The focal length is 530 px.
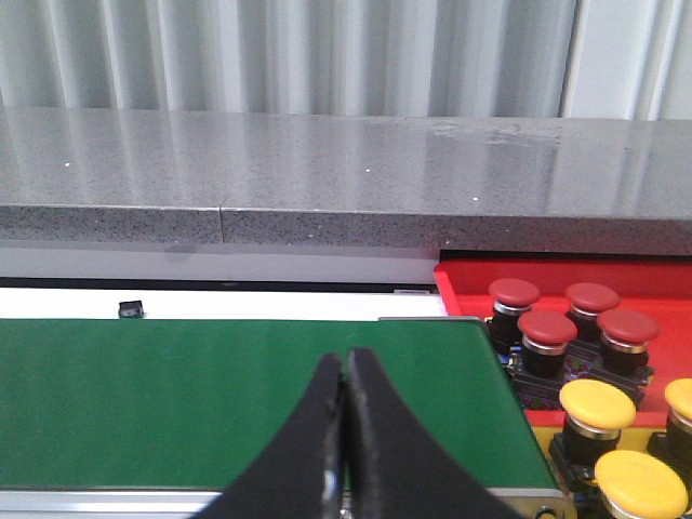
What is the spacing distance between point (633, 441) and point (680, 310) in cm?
25.1

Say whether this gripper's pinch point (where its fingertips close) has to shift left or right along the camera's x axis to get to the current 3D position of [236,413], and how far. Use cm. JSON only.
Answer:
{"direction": "left", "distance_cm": 6.1}

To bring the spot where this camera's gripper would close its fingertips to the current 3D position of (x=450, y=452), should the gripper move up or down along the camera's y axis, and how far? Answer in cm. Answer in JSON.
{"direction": "down", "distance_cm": 7.0}

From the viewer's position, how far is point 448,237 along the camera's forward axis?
1.728 feet

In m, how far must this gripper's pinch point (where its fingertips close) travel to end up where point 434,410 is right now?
0.194

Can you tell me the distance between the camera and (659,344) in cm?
47.5

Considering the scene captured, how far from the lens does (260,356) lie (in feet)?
1.117

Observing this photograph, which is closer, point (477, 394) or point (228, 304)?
point (477, 394)

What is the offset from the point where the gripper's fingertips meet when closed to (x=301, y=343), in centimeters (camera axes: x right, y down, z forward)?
(-3.1, 3.2, 23.7)

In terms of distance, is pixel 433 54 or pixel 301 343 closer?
pixel 301 343

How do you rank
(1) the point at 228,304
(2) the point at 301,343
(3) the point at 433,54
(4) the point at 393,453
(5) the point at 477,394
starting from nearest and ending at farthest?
(4) the point at 393,453
(5) the point at 477,394
(2) the point at 301,343
(1) the point at 228,304
(3) the point at 433,54

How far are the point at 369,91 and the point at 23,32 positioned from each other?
0.695m

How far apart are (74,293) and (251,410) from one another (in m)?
0.354

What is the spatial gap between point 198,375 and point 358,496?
26.0 cm

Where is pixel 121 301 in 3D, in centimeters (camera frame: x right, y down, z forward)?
(-22.6, 5.5, 54.7)

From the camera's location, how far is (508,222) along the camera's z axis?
517 mm

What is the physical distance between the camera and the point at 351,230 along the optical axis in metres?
0.527

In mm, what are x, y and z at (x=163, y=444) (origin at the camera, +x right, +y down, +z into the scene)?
(-90, 99, 270)

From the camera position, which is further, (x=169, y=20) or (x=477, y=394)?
(x=169, y=20)

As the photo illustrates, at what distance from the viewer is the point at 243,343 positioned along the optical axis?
1.162 ft

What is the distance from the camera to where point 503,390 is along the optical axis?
31.3cm

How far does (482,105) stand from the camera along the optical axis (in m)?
1.052

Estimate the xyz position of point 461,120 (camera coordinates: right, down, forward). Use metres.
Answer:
(0.222, -0.237, 1.002)

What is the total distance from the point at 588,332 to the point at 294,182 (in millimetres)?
347

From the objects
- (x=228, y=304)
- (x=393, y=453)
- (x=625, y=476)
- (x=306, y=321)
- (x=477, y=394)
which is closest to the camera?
(x=393, y=453)

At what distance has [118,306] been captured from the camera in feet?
1.766

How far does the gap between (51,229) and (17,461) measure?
0.331m
